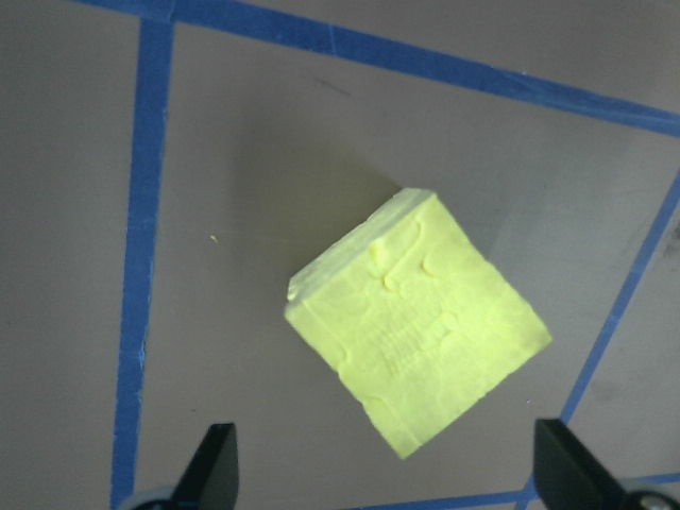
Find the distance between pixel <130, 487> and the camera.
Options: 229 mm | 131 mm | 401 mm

229 mm

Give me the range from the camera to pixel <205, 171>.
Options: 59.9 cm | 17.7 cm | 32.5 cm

17.7 cm

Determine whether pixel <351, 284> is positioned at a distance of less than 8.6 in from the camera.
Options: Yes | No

Yes

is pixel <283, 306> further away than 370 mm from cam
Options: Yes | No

No

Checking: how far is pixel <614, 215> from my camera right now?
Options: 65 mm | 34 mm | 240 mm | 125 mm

240 mm

